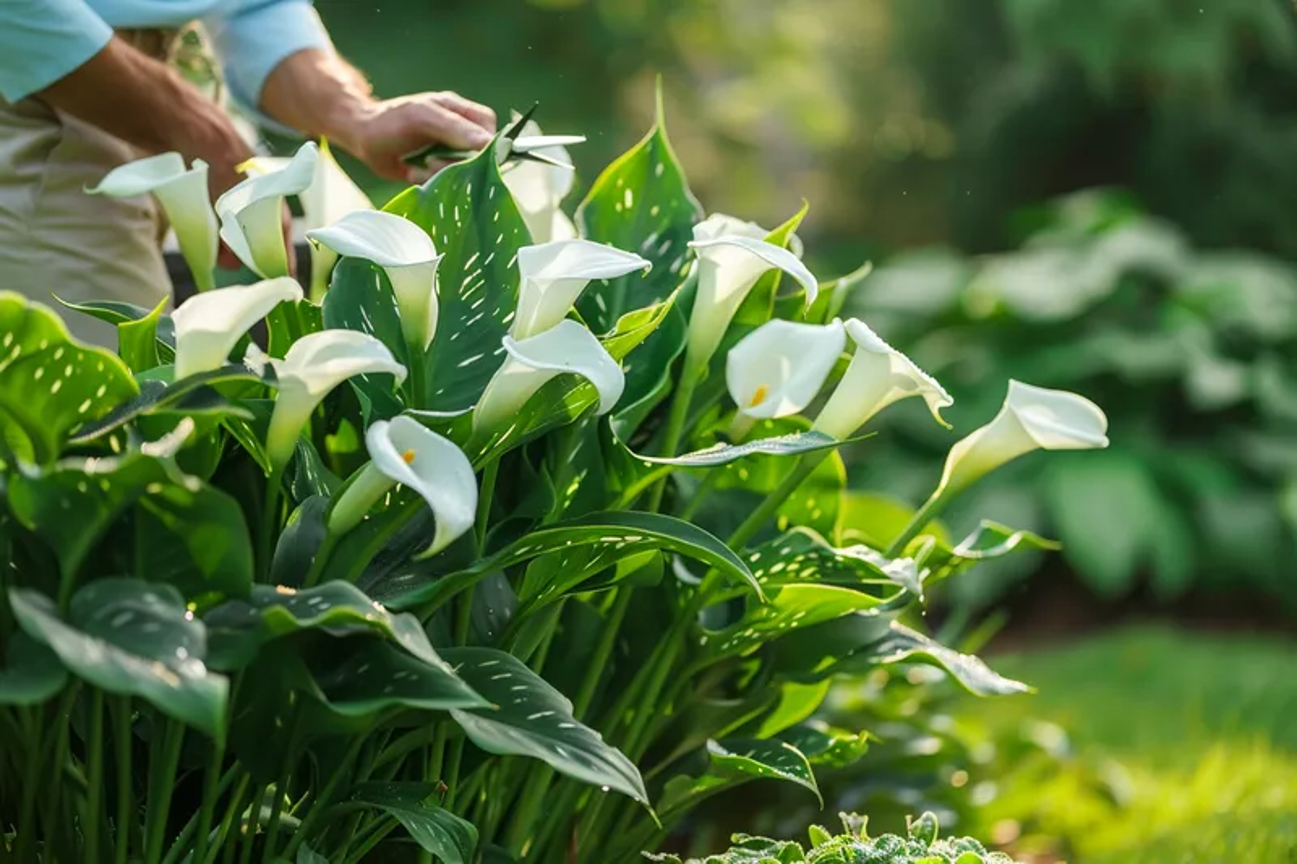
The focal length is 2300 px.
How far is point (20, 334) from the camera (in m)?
1.370
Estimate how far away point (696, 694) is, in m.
1.820
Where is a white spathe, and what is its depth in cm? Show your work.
Position in the image: (1025, 433)
Opposite edges: (942, 472), (1098, 406)
Apparent size = √((1098 − 942)² + (472 − 406)²) = 169 px
Physical size ≈ 12.5 cm
Depth = focal length × physical size ÷ apparent size = 2300 × 12.5 ÷ 169 = 170.1 cm
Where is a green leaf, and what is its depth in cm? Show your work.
Position in the image: (576, 563)
Opposite edges: (368, 589), (728, 547)
Apparent size = √((728 − 368)² + (589 − 547)²) = 362 px
Physical size ≈ 23.9 cm
Depth = focal length × physical size ÷ apparent size = 2300 × 23.9 ÷ 362 = 151.9 cm
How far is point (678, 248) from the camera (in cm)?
184.4
